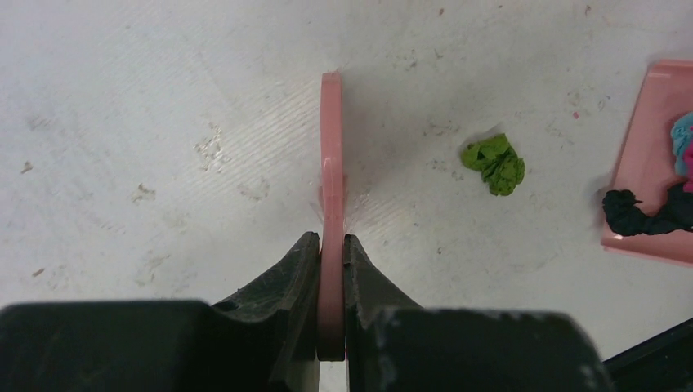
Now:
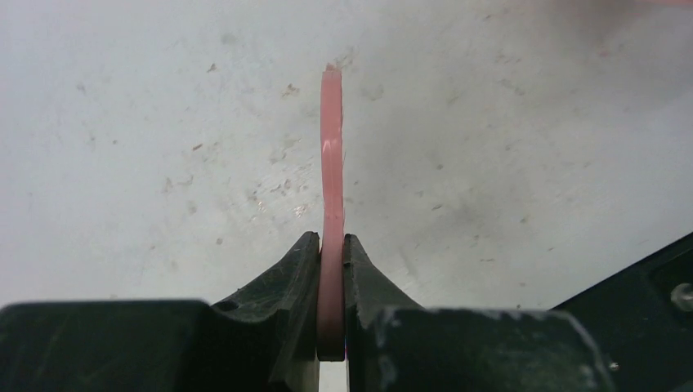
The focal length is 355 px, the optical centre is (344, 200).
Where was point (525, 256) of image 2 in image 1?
hidden
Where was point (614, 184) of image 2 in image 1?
[573, 287]
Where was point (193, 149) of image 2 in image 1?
[34, 274]
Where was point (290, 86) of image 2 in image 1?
[141, 187]
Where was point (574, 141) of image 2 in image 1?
[527, 238]
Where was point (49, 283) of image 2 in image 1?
out of view
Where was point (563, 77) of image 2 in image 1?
[518, 153]
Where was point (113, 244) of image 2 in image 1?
out of view
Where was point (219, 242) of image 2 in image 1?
hidden
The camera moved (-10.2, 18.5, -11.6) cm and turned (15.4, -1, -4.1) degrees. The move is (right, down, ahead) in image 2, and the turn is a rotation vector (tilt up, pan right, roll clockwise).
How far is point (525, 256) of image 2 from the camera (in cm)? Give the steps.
Same point in image 1: hidden, so can't triangulate
Depth ≈ 38.5 cm
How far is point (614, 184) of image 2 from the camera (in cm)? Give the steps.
Same point in image 1: (573, 287)
Lens distortion: small
With the camera's turn undone = (573, 287) rotated by (-15.4, 1, 4.1) degrees = (599, 420)
Disparity in y = 420 - 184 = 236 px
Pixels from centre = 420 - 200 = 220 px
Depth = (focal length × move down - pixels from centre × move ahead) / disparity = (355 × 18.5 - 220 × (-11.6)) / 236 = (6567.5 - (-2552)) / 236 = 9119.5 / 236 = 38.6 cm
